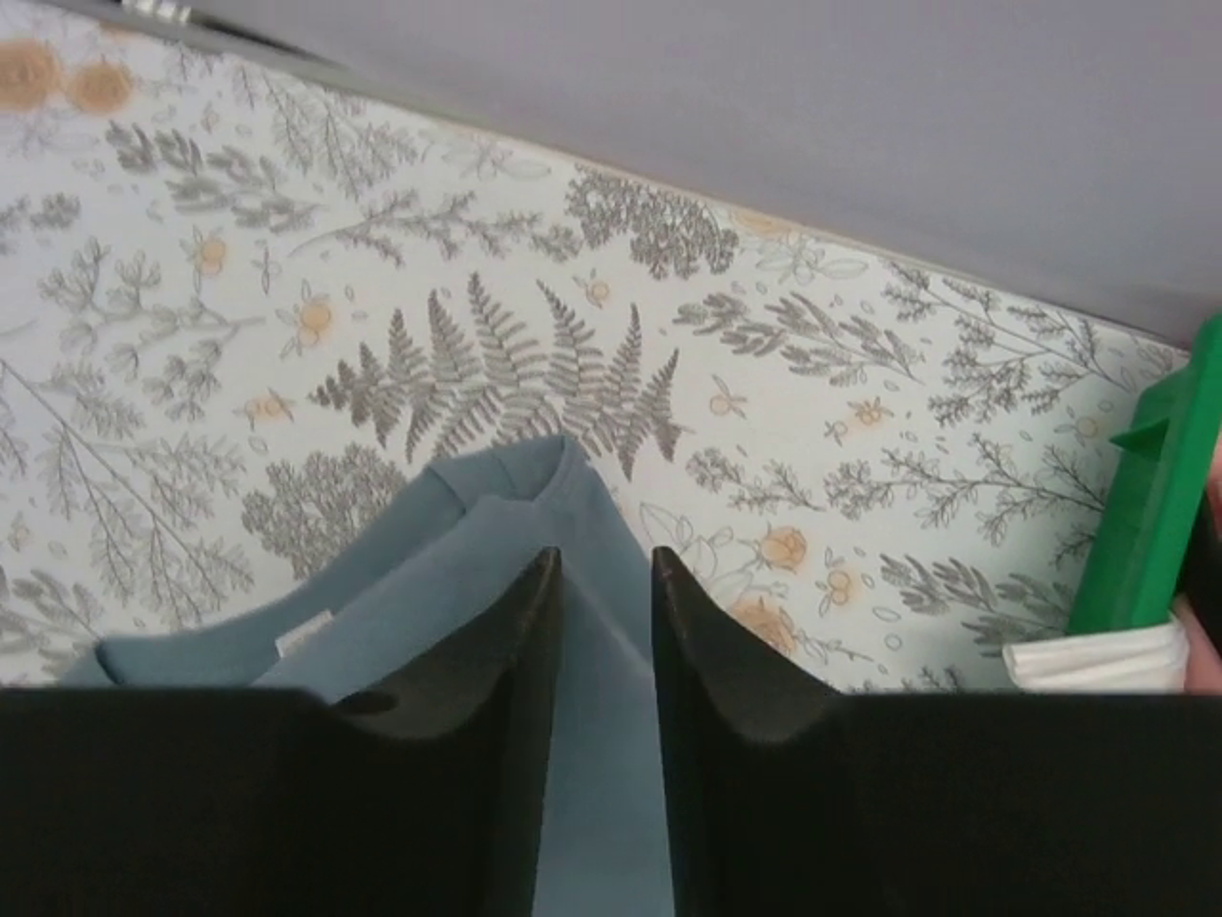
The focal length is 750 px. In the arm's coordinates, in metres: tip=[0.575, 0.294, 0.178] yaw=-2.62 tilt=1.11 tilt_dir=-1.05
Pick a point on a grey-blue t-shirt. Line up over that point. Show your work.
Grey-blue t-shirt: pixel (468, 524)
Spot straight below the gripper: (608, 604)
Error right in the picture ≈ -0.055 m
Error up in the picture ≈ 0.032 m
Picture right, in the arm's axes = (cos(yaw), sin(yaw)) = (cos(-2.62), sin(-2.62)) = (-0.867, -0.498)
Picture up, in the arm's axes = (-sin(yaw), cos(yaw)) = (0.498, -0.867)
Move = error right · picture right + error up · picture up = -0.055 · (-0.867, -0.498) + 0.032 · (0.498, -0.867) = (0.064, 0.000) m
New position = tip + move = (0.575, 0.294) + (0.064, 0.000) = (0.639, 0.294) m
Length of the move = √(0.064² + 0.000²) = 0.064 m
Already lined up (within 0.02 m)? 0.064 ≥ 0.02, so no
